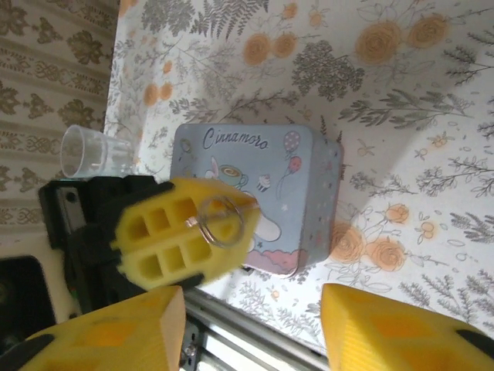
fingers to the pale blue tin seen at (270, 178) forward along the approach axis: 17.1cm.
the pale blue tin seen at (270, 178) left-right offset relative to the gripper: 1.9cm to the right.
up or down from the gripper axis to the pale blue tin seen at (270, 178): Down.
